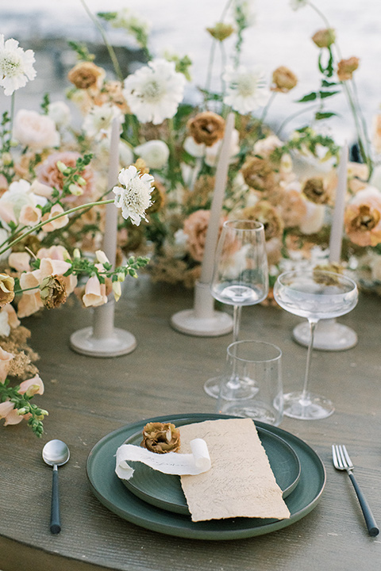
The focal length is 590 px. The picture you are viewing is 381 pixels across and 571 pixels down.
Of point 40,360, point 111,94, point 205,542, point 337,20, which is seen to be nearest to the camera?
point 205,542

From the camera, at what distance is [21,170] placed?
4.09ft

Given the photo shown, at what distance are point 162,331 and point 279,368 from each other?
1.44 ft

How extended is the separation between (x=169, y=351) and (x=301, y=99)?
0.63 m

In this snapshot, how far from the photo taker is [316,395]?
3.22ft

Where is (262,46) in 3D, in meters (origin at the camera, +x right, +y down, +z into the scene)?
(0.36, -1.20, 2.98)

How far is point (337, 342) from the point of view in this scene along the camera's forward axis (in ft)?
3.84

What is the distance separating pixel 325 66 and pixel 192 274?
55 centimetres

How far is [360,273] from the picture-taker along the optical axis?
142 centimetres

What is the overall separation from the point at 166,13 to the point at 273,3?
0.55 meters

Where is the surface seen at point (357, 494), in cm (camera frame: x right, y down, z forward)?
(20, 25, 71)

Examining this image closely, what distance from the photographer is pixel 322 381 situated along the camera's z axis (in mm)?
1034

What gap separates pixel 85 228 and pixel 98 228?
0.03 m

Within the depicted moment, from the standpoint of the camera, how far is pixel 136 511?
65 centimetres

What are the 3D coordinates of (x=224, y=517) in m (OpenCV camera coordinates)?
(0.04, 0.24, 0.62)

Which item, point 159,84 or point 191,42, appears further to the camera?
point 191,42

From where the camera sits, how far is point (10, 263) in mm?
974

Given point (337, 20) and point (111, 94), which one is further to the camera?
point (337, 20)

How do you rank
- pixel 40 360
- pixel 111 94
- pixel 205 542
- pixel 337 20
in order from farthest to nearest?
pixel 337 20, pixel 111 94, pixel 40 360, pixel 205 542

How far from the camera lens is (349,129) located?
3061 mm

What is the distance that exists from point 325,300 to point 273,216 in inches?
13.2

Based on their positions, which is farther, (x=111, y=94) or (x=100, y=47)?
(x=100, y=47)

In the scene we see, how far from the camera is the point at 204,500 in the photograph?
0.65 metres
